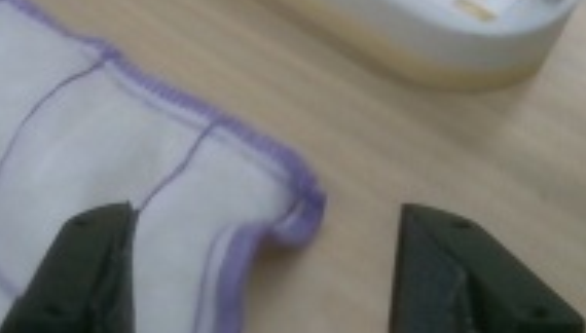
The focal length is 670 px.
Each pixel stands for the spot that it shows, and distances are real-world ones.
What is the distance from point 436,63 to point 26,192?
5.04 inches

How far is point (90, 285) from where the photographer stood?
0.075 meters

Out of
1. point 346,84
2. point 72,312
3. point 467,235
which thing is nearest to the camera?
point 72,312

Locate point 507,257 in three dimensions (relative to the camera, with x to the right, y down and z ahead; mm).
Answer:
(27, 12, 88)

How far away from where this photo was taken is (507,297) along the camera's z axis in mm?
78

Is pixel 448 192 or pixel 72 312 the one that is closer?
pixel 72 312

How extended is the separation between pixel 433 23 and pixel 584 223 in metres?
0.070

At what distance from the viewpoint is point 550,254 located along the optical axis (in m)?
0.190

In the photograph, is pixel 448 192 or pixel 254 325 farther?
pixel 448 192

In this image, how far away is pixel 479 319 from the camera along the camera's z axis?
0.267 ft

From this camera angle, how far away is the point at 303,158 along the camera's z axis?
0.661 feet

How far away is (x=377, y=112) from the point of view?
21.3 centimetres

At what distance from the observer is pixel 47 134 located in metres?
0.201

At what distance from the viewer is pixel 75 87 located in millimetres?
211

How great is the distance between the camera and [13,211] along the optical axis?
0.185 meters

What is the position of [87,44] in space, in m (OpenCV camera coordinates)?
(-0.069, -0.041, 0.221)

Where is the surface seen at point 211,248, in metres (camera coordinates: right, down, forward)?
(-0.023, 0.023, 0.183)

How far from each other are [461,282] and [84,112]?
0.152 metres

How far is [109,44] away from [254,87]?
0.052 meters

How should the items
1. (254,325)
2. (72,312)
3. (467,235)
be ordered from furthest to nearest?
(254,325), (467,235), (72,312)

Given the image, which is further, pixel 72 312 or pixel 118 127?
pixel 118 127

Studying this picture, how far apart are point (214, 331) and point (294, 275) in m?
0.026

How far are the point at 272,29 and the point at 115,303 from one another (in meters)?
0.163
